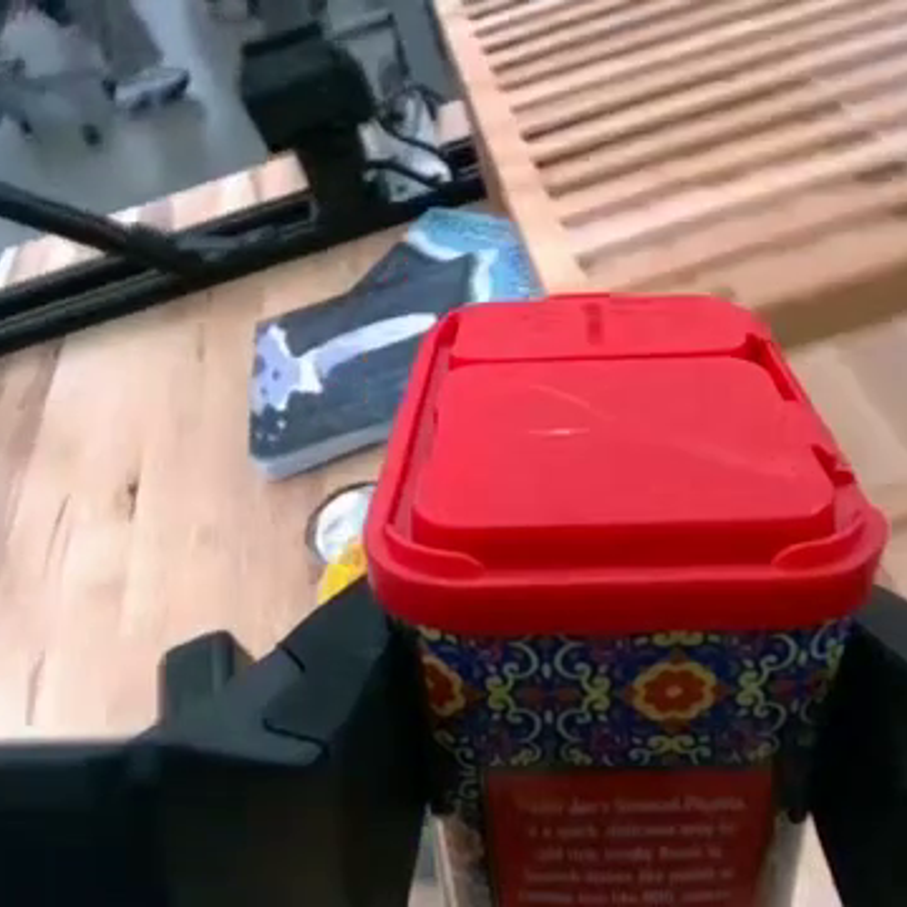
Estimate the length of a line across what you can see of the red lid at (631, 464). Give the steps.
True size ≈ 4.4 cm
Opposite edges: (386, 464), (845, 464)
Size in pixels = 845 - 386 = 459 px
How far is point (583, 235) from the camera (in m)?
0.319
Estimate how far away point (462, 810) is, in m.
0.083
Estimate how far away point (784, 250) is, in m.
0.288
